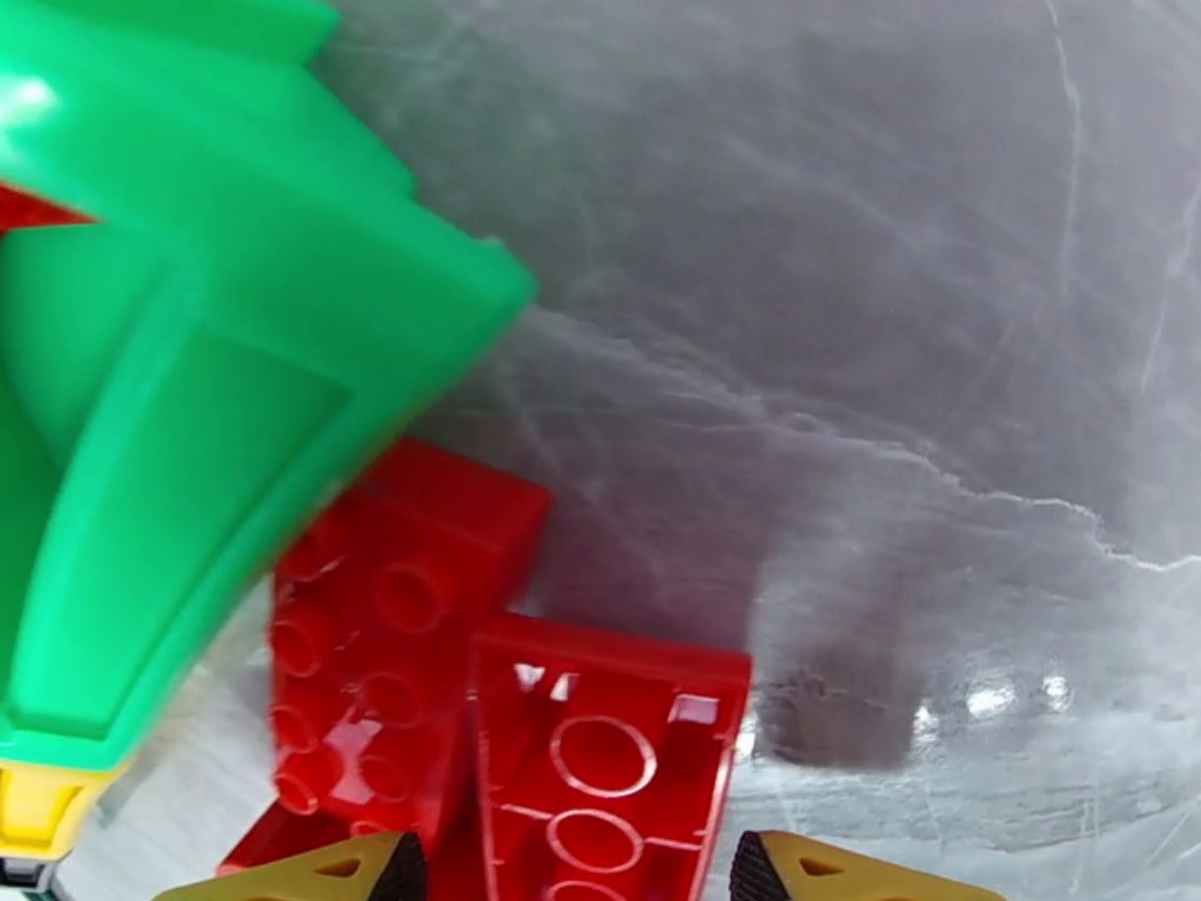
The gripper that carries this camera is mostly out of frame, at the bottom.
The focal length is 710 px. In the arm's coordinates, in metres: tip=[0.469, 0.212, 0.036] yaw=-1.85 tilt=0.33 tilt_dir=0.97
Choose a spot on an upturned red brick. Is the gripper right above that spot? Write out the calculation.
Upturned red brick: pixel (605, 789)
Where the gripper would land: (590, 865)
Offset right in the picture ≈ 0.002 m
Offset up in the picture ≈ 0.017 m
Picture right, in the arm's axes = (cos(yaw), sin(yaw)) = (cos(-1.85), sin(-1.85)) = (-0.276, -0.961)
Picture up, in the arm's axes = (-sin(yaw), cos(yaw)) = (0.961, -0.276)
Move = offset right × picture right + offset up × picture up = 0.002 × (-0.276, -0.961) + 0.017 × (0.961, -0.276) = (0.016, -0.007) m
Goal = tip + move = (0.469, 0.212) + (0.016, -0.007) = (0.485, 0.205) m
Length of the move = √(0.016² + (-0.007)²) = 0.017 m
Lined up (within 0.02 m)? 0.017 < 0.02, so yes
